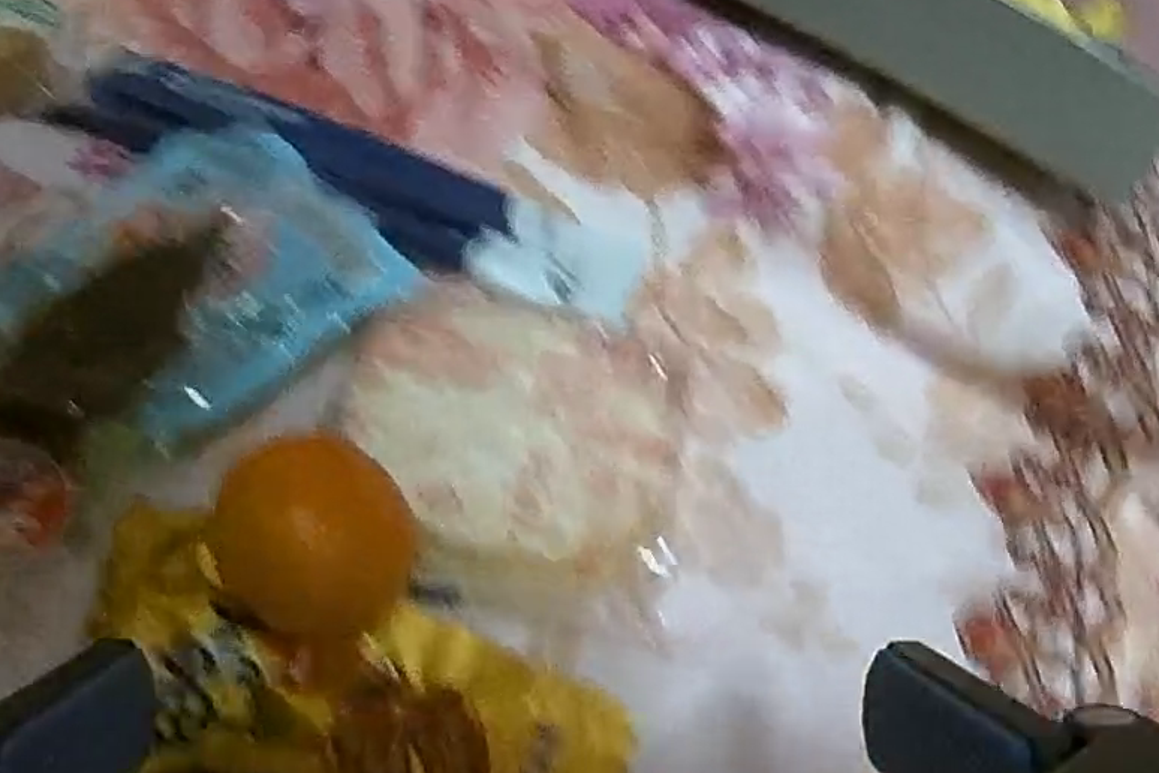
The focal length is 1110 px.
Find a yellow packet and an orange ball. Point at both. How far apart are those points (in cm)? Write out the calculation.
Yellow packet: at (463, 772), depth ≈ 17.8 cm
Orange ball: at (313, 535), depth ≈ 17.2 cm
Offset in the image plane ≈ 4.7 cm
Depth offset = 17.8 - 17.2 = 0.6 cm
Distance = √(offset in the image plane² + depth offset²) = √(4.7² + 0.6²) = 4.7 cm
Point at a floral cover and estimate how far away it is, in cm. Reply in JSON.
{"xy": [1111, 462], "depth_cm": 28.9}
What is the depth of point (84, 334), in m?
0.194
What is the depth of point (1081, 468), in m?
0.292
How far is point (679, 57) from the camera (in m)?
0.290
